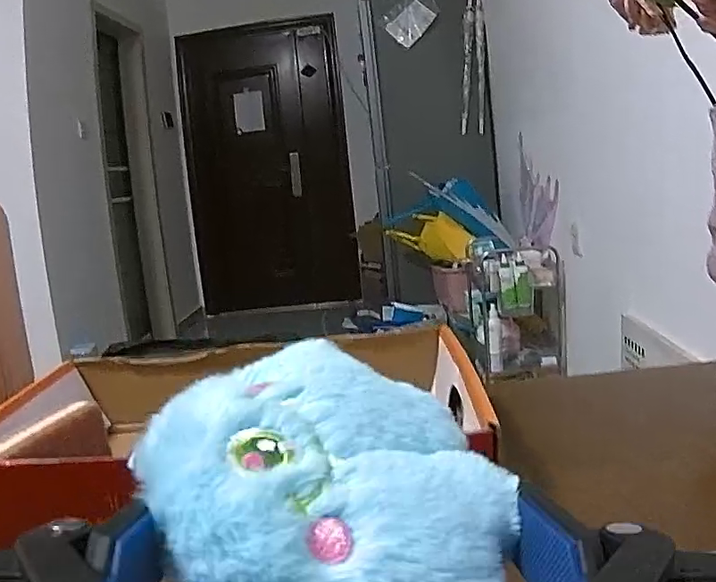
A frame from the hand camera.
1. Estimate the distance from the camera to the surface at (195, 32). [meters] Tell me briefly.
4.50 m from the camera.
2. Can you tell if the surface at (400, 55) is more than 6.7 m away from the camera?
Nope
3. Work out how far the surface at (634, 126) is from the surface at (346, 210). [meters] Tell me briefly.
Roughly 3.56 m.
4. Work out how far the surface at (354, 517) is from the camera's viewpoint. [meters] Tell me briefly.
Maybe 0.11 m.
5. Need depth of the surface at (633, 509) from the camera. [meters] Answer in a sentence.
The depth is 0.35 m.
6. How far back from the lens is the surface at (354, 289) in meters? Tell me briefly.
Roughly 4.88 m.
